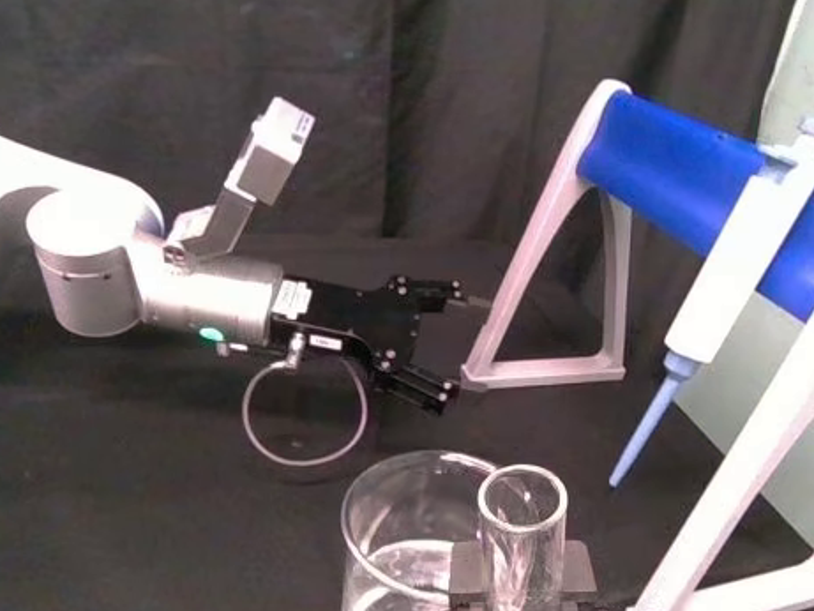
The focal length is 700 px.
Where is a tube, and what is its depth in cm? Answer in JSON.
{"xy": [521, 495], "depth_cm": 13.6}
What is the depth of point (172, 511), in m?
0.452
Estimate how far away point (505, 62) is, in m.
0.850
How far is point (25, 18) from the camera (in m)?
0.712
